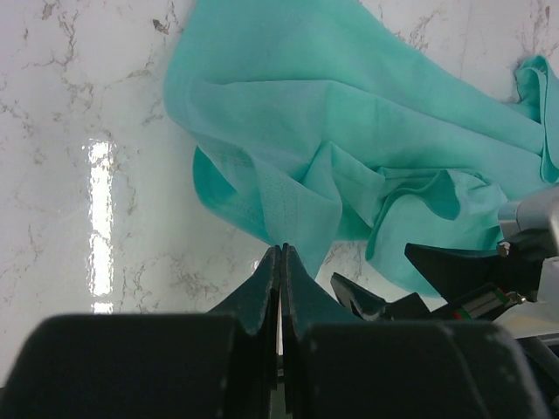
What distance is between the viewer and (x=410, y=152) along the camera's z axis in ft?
1.013

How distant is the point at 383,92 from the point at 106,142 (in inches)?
9.37

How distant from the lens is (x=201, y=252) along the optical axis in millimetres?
293

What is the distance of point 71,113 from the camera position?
9.60 inches

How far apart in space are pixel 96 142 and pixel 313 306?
0.237 m

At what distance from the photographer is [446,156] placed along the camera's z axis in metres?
0.316

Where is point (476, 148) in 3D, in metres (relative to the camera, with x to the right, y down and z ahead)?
(0.185, -0.060, 0.326)

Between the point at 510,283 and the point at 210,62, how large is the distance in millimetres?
259

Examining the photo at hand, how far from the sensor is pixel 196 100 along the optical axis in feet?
0.847

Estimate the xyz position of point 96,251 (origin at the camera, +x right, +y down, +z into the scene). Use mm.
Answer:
(-146, 32, 265)

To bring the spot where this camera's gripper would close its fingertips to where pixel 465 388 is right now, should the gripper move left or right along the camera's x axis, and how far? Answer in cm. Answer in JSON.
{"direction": "right", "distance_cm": 1.7}

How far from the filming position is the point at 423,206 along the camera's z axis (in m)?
0.319

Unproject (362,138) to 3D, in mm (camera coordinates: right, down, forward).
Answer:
(69, -63, 299)

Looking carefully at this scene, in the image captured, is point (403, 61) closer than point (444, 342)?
No

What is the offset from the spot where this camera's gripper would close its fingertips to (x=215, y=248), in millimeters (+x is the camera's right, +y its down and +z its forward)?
(-58, 14, 147)

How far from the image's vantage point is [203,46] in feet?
0.863

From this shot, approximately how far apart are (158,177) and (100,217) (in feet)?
0.175

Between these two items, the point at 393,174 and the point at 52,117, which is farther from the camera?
the point at 393,174

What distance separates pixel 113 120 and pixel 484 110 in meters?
0.342

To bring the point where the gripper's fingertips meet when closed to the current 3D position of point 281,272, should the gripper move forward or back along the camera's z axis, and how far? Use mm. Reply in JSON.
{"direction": "back", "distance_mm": 40}

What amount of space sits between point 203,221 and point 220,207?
2.5 centimetres

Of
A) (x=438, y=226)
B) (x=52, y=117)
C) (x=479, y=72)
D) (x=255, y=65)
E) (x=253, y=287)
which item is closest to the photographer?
(x=253, y=287)

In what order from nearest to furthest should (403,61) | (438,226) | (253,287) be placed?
(253,287) → (403,61) → (438,226)

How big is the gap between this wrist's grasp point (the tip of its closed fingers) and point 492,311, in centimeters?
11.1

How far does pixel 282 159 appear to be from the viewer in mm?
269

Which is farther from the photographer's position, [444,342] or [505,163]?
[505,163]

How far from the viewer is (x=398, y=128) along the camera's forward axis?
30.1 centimetres
